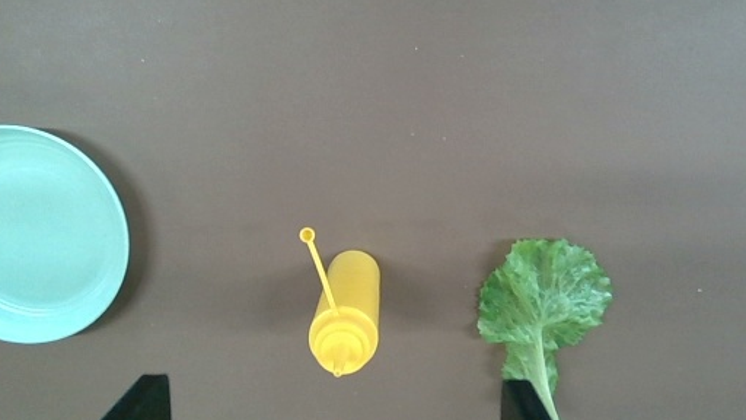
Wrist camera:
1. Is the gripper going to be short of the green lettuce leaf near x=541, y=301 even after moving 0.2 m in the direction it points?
Yes
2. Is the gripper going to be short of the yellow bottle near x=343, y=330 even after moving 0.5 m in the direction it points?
No
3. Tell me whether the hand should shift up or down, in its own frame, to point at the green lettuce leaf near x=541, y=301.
Down
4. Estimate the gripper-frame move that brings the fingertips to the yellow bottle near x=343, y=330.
0.010 m left, 0.059 m down, 0.203 m forward
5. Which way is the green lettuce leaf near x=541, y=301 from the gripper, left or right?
Right
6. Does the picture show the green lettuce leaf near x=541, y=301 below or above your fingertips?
Above
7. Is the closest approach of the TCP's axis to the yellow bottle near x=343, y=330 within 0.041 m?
No
